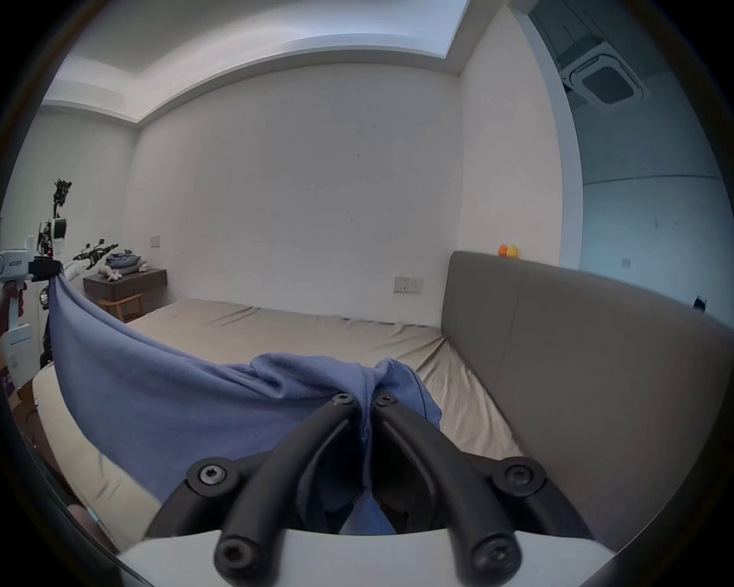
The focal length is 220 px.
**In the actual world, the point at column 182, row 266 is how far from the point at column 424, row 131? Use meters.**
2.043

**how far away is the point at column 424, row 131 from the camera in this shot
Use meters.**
1.097

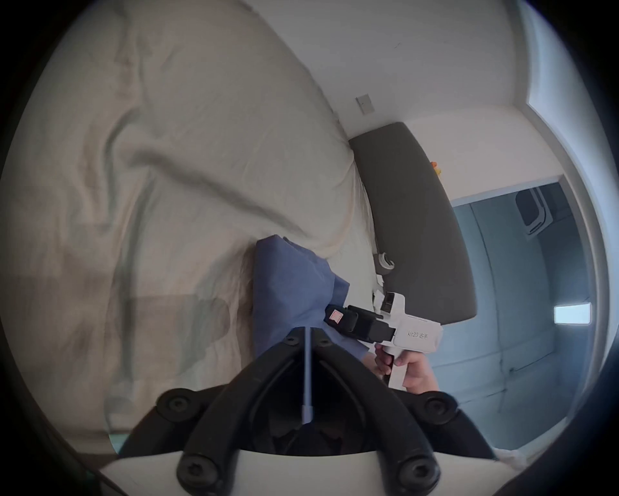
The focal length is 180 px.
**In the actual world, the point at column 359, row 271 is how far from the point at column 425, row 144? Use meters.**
1.208

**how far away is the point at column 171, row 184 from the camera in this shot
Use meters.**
0.113

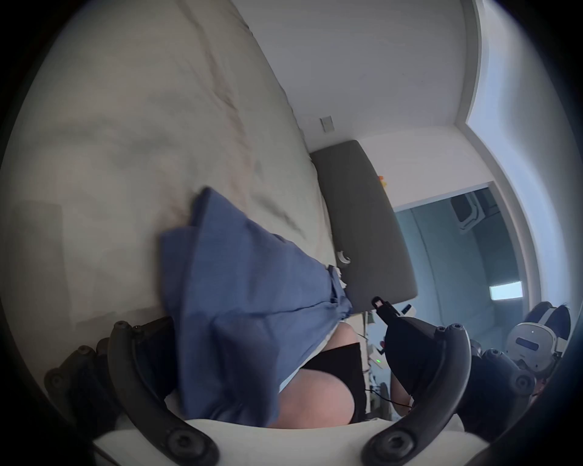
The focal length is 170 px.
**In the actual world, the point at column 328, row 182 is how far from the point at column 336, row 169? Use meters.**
0.156

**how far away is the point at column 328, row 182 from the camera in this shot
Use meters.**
1.384

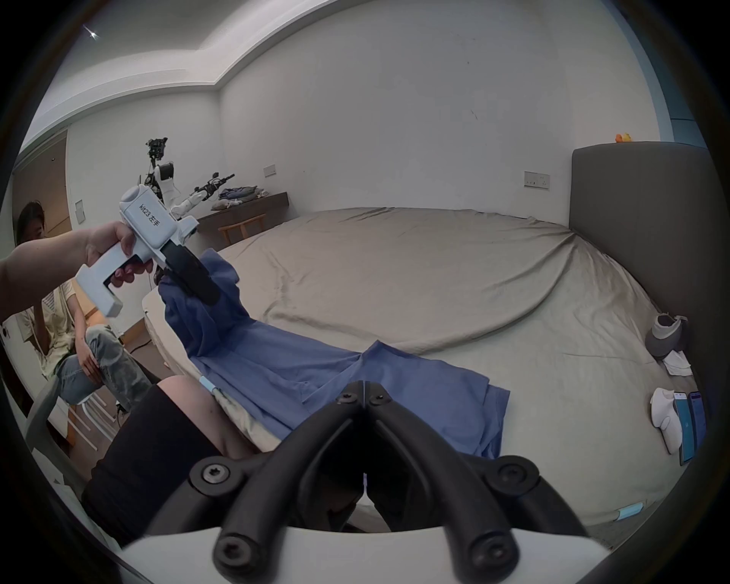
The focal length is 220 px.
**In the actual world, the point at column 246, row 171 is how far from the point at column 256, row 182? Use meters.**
0.226

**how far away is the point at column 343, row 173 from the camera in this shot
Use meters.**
1.483

